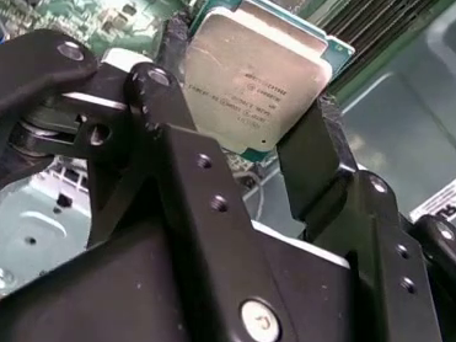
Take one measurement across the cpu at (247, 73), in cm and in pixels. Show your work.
Real span ≈ 4.3 cm
Opposite edges: (189, 40), (308, 108)
Span in the image = √((308 - 189)² + (108 - 40)²) = 137 px
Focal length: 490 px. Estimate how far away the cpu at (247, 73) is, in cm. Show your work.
Distance = focal length × real span / span in the image = 490 × 4.3 / 137 = 15.4 cm
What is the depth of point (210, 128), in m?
0.155
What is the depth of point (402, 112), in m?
0.265
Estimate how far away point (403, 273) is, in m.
0.088
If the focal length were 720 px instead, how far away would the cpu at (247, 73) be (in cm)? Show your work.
Distance = focal length × real span / span in the image = 720 × 4.3 / 137 = 22.6 cm
